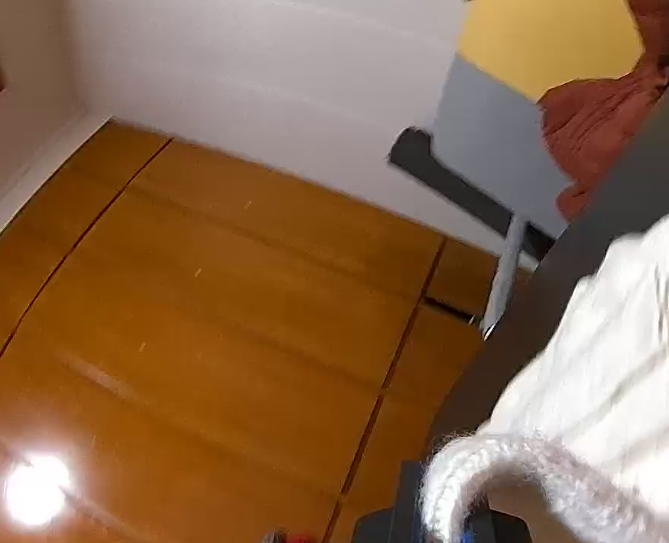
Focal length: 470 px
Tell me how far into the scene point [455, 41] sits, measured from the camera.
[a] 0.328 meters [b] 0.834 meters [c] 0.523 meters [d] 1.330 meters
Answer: d
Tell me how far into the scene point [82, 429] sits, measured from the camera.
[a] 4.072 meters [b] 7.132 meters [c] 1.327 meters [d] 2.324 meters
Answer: c
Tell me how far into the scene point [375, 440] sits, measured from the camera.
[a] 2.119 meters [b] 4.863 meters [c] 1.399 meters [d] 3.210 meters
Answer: c
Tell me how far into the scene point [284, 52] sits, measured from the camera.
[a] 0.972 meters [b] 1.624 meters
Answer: b
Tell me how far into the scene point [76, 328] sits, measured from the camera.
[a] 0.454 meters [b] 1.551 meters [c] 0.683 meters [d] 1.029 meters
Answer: b
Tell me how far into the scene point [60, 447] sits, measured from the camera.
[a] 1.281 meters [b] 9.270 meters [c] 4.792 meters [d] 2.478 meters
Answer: a
